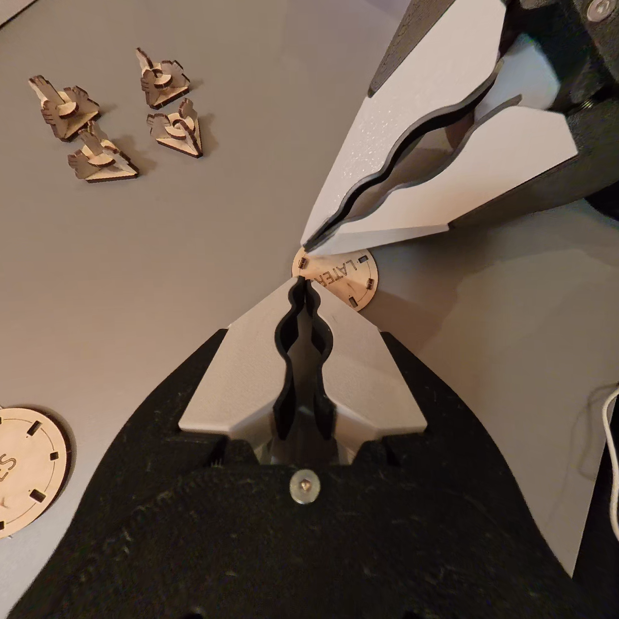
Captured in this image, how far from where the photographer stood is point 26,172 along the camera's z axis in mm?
150

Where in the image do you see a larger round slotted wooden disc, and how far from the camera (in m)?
(30,469), 0.116 m

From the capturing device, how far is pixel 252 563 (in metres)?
0.041

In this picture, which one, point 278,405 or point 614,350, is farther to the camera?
point 614,350

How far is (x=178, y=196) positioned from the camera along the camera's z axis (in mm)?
158

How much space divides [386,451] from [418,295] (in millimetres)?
123

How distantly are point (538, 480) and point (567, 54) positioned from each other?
194 mm

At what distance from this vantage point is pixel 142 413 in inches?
2.65

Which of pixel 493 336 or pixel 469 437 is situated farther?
pixel 493 336

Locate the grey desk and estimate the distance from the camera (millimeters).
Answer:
(167, 251), 150 millimeters

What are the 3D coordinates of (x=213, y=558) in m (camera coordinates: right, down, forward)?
(-0.015, 0.040, 0.041)

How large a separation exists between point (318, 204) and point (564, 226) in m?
0.198

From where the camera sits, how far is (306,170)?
6.87 inches

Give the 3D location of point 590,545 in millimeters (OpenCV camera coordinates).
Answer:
(153, 128, 141)

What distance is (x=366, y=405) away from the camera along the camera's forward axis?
0.070 metres

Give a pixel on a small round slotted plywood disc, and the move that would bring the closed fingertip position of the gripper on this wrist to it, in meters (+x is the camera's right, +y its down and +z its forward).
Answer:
[348, 281], offset (0.024, -0.003, 0.006)

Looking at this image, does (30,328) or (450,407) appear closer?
(450,407)

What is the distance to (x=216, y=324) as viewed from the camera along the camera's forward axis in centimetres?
14.4

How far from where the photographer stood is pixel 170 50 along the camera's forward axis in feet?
0.598

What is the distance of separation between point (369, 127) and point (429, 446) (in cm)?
10.8
